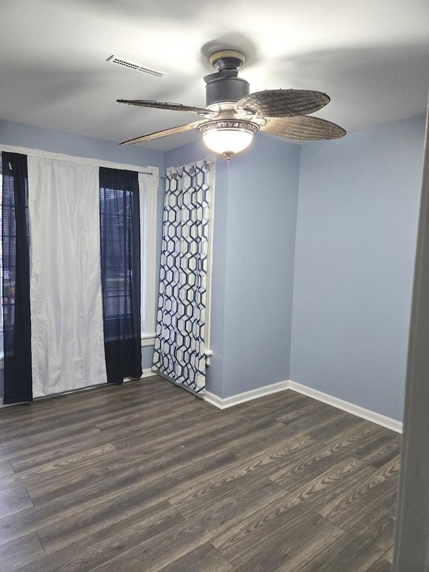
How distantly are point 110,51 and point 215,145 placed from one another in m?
0.71

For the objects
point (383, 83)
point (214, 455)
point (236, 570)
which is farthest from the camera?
point (214, 455)

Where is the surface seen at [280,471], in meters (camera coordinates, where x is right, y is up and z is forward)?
(0.44, -1.23, 2.55)

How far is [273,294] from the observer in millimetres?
3801

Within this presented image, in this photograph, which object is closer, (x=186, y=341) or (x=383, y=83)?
(x=383, y=83)

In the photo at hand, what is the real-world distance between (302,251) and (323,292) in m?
0.48

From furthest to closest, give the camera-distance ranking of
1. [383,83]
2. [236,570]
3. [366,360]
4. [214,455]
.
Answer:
[366,360], [214,455], [383,83], [236,570]

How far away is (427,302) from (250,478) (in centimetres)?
249

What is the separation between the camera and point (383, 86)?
92.2 inches

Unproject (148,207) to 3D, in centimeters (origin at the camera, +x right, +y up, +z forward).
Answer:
(-71, 84, 413)

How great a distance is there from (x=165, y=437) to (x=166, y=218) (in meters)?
2.22

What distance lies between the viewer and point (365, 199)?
329cm

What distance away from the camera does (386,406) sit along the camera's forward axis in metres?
3.22

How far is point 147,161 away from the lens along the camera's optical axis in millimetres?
4090

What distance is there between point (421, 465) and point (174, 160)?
160 inches

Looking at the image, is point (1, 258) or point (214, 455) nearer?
point (214, 455)

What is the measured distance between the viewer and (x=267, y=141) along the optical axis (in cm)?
356

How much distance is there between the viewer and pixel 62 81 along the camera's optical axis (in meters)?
2.36

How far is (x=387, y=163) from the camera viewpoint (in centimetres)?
312

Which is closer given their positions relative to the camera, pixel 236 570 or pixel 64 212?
pixel 236 570

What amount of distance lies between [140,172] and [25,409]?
98.6 inches

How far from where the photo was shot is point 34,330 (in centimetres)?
351

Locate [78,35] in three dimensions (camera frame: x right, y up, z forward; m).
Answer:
(-0.64, 1.18, 1.82)
